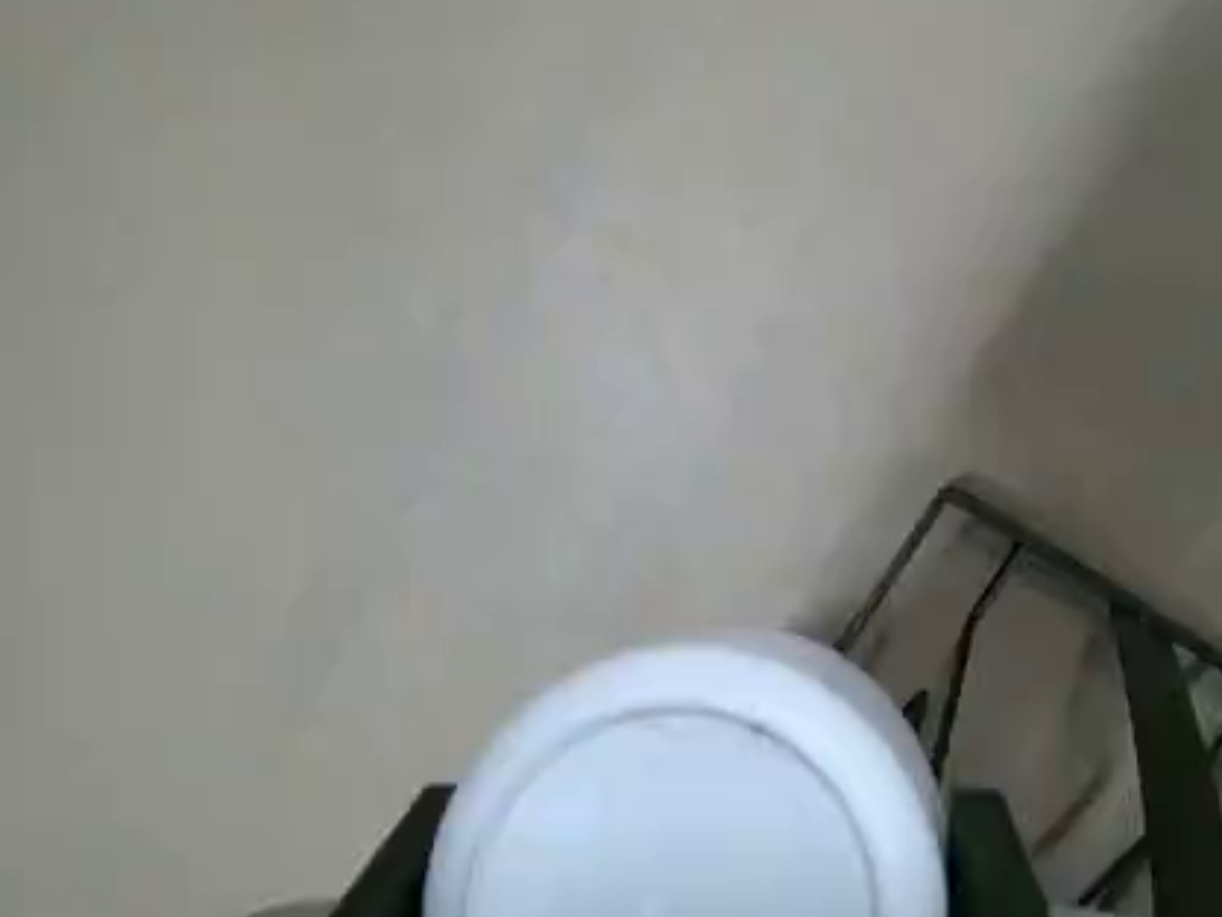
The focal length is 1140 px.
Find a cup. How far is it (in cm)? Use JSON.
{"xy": [687, 886], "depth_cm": 12.1}
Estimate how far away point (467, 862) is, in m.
0.123
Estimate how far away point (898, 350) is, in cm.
32.5
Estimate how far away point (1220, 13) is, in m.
0.291
